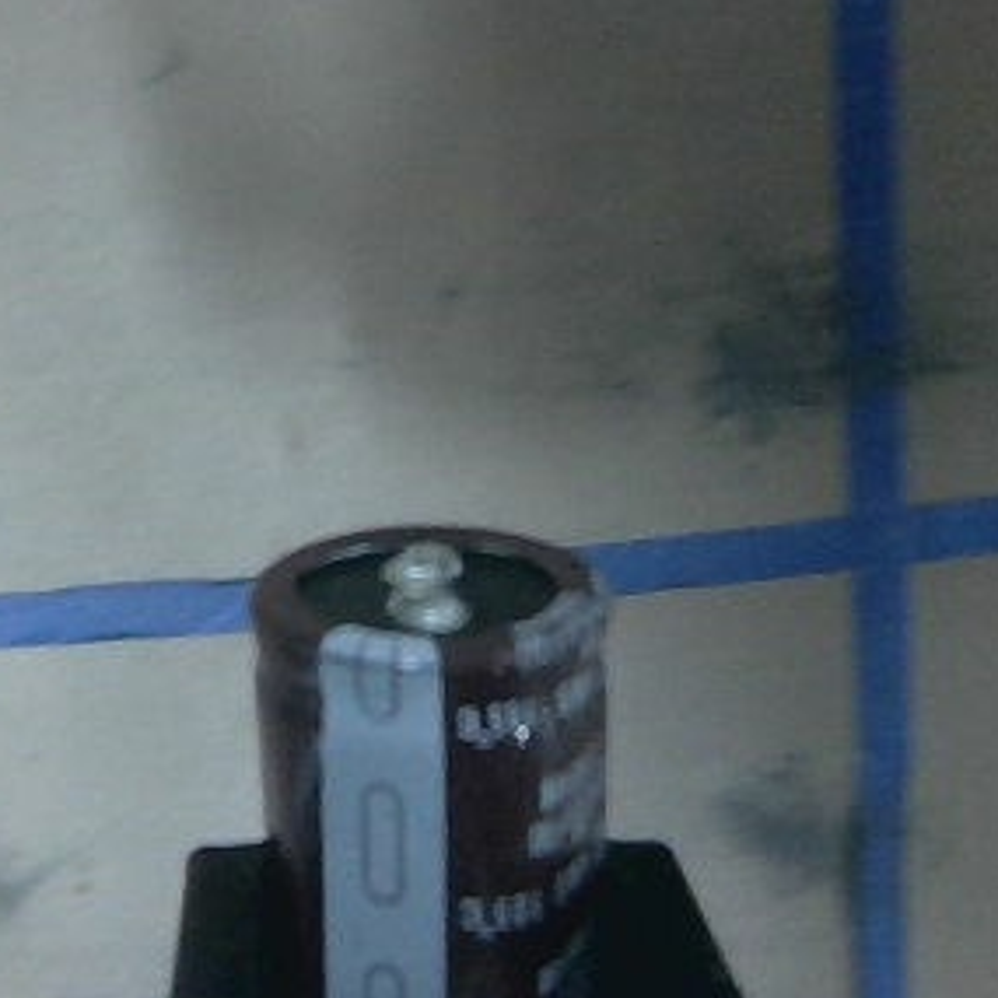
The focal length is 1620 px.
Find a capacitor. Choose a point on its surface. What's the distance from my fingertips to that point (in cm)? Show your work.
Where the fingertips would meet: at (425, 944), depth: about 16.0 cm
Capacitor: at (425, 653), depth: about 13.8 cm
Ahead = object depth - fingertip depth = 13.8 - 16.0 = -2.2 cm
Right of the fingertips: about -0.2 cm
Down from the fingertips: about -3.3 cm
Total distance = sqrt(ahead^2 + right^2 + down^2) = sqrt((-2.2)^2 + (-0.2)^2 + (-3.3)^2) = 4.0 cm
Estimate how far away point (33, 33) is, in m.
0.269
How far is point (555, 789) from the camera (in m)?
0.142
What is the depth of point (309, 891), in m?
0.145
